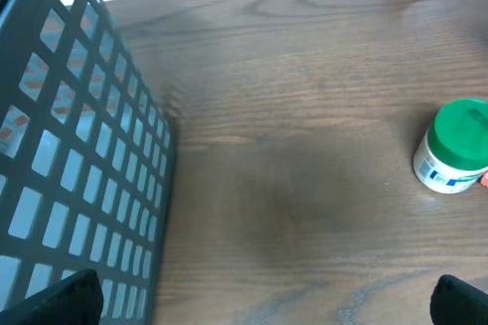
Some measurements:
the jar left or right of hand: right
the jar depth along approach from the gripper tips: 20 cm
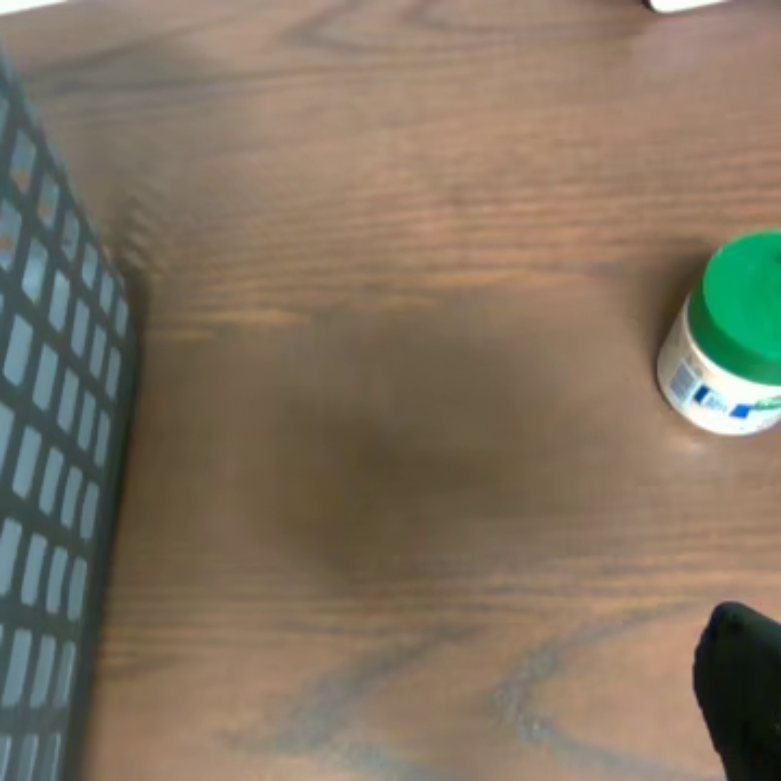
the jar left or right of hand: right
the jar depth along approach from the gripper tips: 20 cm
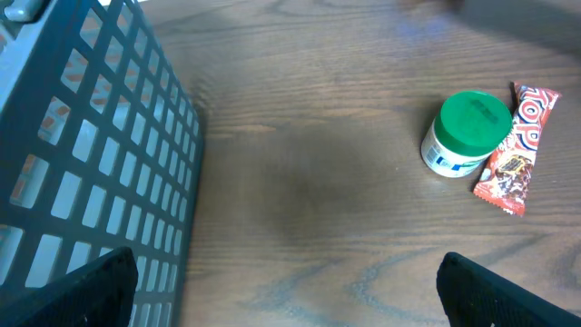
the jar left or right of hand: right
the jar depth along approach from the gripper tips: 20 cm
